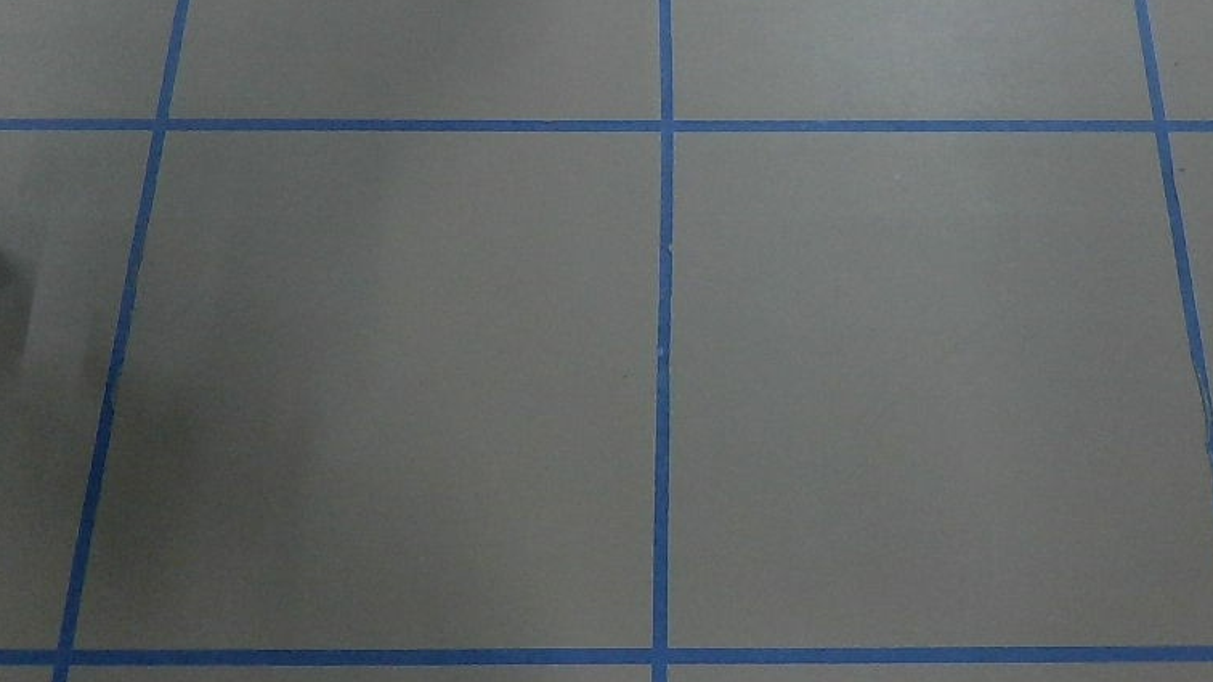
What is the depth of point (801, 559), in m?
0.785
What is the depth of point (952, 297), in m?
0.852
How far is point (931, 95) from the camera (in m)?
0.911
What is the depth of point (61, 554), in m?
0.775
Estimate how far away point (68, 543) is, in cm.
78.3
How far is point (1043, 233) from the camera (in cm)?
87.1
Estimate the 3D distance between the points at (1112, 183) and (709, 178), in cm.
32.0
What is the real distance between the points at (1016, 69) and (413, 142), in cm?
49.5
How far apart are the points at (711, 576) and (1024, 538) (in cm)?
22.2
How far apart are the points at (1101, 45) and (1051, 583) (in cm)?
43.9
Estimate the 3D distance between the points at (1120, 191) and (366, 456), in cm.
61.0
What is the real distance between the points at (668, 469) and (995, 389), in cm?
24.8
